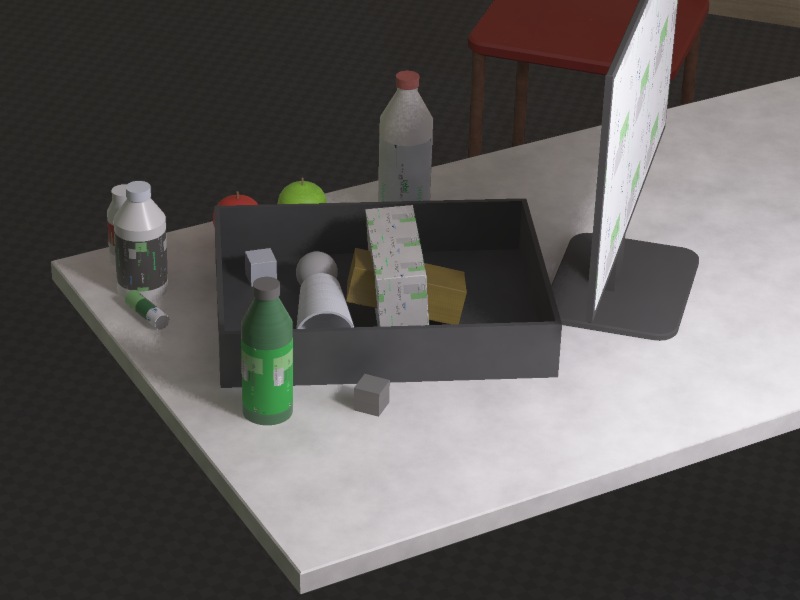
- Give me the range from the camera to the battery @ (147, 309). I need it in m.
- 2.65 m
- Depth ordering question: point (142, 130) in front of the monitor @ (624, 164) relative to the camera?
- no
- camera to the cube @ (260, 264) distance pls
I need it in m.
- 2.72 m
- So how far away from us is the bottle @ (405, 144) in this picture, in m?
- 2.80 m
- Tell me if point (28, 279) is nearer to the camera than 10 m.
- yes
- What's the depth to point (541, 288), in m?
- 2.65 m
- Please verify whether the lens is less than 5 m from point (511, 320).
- yes
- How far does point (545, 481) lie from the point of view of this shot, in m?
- 2.40 m
